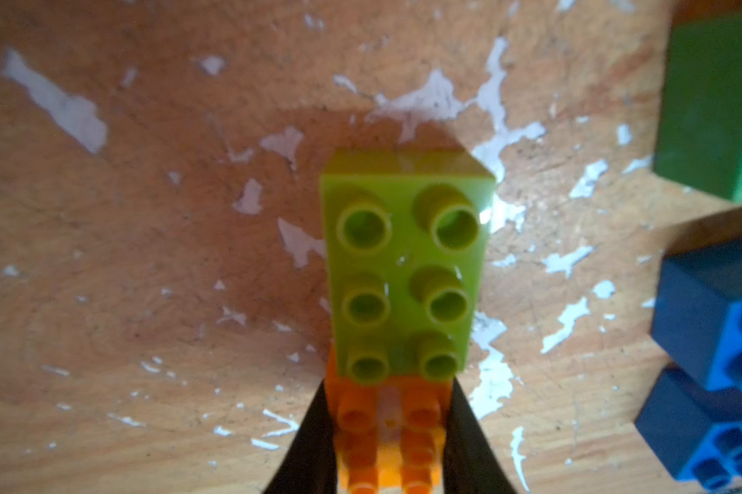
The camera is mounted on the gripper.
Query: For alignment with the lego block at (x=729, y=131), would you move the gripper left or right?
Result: Right.
